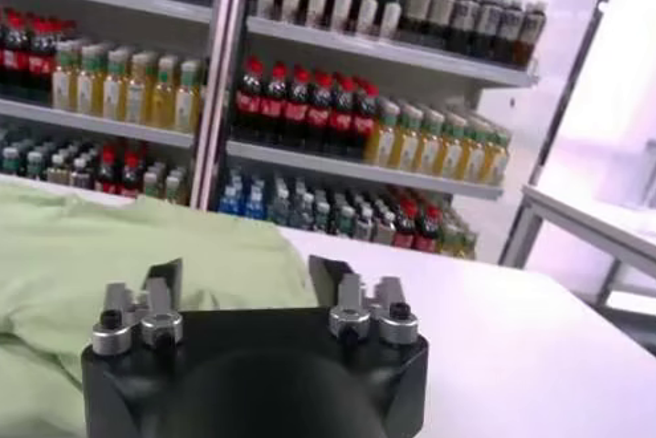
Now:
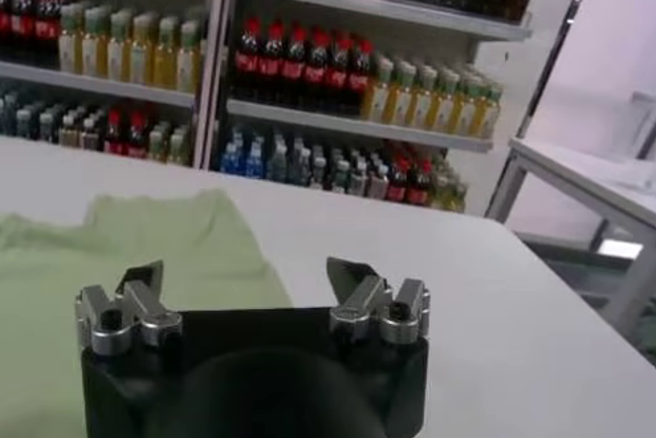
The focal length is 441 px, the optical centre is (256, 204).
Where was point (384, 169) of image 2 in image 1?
[391, 216]
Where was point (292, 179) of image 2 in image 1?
[293, 225]
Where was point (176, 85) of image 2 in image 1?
[174, 125]
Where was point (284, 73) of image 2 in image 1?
[287, 115]
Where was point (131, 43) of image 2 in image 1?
[129, 81]
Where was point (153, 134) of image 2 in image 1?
[147, 175]
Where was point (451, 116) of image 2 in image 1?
[459, 161]
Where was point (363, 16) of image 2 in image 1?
[367, 59]
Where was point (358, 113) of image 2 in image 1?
[362, 157]
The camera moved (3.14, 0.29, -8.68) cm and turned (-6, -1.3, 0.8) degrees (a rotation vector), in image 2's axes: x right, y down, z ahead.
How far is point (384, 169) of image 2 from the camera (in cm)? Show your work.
Same point in image 1: (391, 216)
Lens distortion: small
With the camera's turn undone = (391, 216) rotated by (6, 1.3, -0.8) degrees = (402, 168)
Parallax in x = 402 − 384 = 18 px
Pixels from centre = 402 − 256 = 146 px
Depth = (focal length × move right − pixels from centre × move ahead) / parallax = (441 × 3.14 − 146 × (-8.68)) / 18 = (1384.74 − (-1267.28)) / 18 = 2652.02 / 18 = 147.3 cm
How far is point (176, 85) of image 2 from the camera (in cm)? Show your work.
Same point in image 1: (174, 125)
Lens distortion: small
With the camera's turn undone = (174, 125) rotated by (6, 1.3, -0.8) degrees = (181, 78)
Parallax in y = 78 − 85 = -7 px, too small to triangulate
Depth by eye ≈ 138.3 cm
